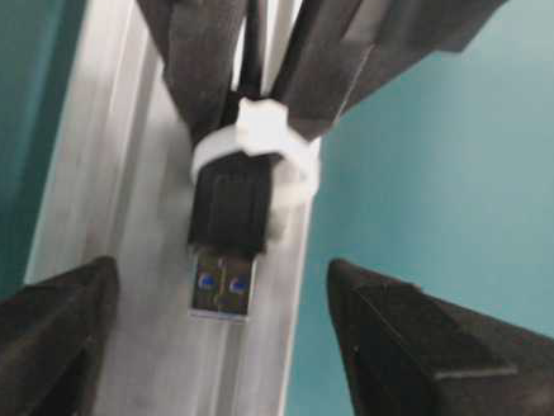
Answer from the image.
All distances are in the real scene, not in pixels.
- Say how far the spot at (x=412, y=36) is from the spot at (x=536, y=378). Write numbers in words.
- Sixty-four millimetres
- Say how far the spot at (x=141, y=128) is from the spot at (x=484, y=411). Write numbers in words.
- One hundred thirty-four millimetres
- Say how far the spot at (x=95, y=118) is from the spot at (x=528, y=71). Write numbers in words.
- One hundred twenty-five millimetres
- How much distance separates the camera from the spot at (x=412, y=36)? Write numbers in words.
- One hundred thirty millimetres
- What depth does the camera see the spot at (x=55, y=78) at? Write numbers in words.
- Two hundred thirteen millimetres
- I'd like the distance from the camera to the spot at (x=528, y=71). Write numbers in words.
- Two hundred thirty-eight millimetres
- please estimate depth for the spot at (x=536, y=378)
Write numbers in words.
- Eighty-five millimetres
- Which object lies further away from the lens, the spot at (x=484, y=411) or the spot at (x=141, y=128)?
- The spot at (x=141, y=128)
